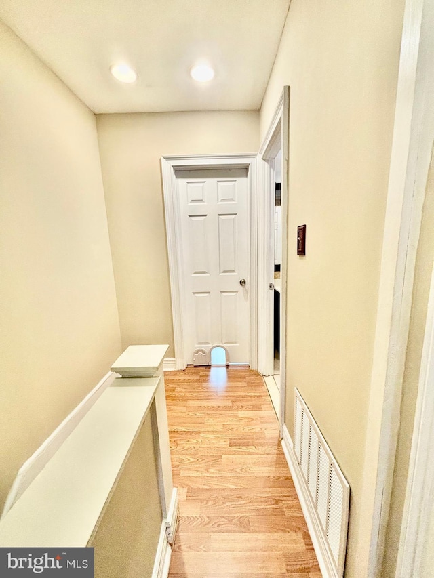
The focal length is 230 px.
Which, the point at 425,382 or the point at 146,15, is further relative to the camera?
the point at 146,15

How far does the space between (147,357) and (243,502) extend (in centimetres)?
98

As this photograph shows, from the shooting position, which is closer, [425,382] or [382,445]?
[425,382]

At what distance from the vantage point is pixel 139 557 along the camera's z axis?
699 mm

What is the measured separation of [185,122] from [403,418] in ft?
7.99

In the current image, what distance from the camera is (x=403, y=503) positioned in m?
0.55

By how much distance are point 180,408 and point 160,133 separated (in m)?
2.41

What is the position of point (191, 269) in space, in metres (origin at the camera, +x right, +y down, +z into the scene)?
(-0.26, -0.20, 2.30)

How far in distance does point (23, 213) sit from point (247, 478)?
6.46ft

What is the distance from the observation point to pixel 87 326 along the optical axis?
180 cm

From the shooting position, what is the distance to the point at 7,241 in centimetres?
117

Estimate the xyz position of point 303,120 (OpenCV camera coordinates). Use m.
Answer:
(0.39, -0.77, 1.03)

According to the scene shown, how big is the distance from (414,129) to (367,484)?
888 mm

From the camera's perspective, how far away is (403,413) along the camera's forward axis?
0.54m

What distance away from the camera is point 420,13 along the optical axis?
16.8 inches

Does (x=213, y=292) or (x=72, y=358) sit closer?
(x=72, y=358)

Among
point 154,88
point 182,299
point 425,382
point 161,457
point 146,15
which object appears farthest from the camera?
point 182,299

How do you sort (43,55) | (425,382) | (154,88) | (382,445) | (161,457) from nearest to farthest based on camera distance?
1. (425,382)
2. (382,445)
3. (161,457)
4. (43,55)
5. (154,88)

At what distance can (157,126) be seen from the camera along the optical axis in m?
2.02

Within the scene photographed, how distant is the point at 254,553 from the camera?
3.19 ft

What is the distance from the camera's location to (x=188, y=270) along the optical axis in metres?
2.30

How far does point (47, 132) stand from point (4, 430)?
174cm

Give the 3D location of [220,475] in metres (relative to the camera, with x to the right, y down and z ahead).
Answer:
(0.02, 1.08, 1.31)
